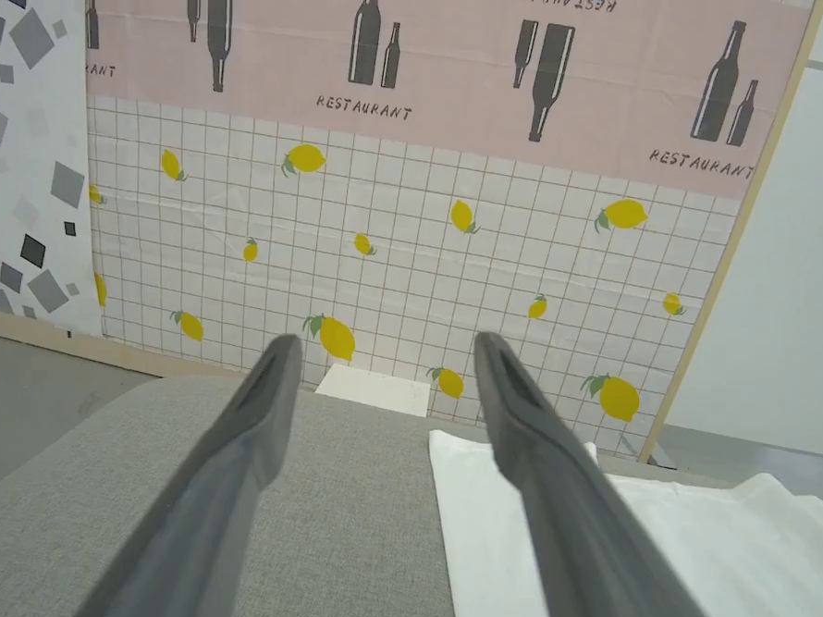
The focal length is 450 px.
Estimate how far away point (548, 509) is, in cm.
7.2
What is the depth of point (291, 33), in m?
0.792
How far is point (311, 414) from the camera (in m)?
0.432
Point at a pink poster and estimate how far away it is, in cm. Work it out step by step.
Position in the image: (619, 89)
Endpoints: (135, 99), (780, 99)
Size in pixels = 780 − 135 = 645 px
Physical size ≈ 114.4 cm
Depth = focal length × physical size / size in pixels = 450 × 114.4 / 645 = 79.8 cm
